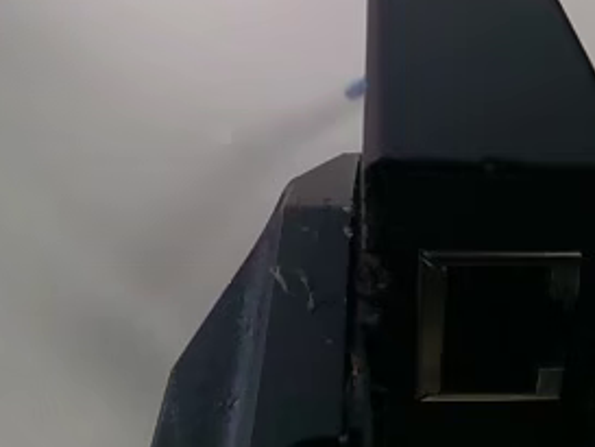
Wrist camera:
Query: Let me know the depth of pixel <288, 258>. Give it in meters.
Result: About 0.072 m.
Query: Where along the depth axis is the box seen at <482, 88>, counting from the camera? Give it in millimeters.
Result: About 71 mm.
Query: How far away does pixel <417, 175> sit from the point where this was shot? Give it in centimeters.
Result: About 6.2 cm.
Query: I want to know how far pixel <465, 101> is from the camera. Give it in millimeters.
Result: About 69 mm.
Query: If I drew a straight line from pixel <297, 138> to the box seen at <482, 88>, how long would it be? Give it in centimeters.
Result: About 19.8 cm.
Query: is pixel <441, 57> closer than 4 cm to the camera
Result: No.
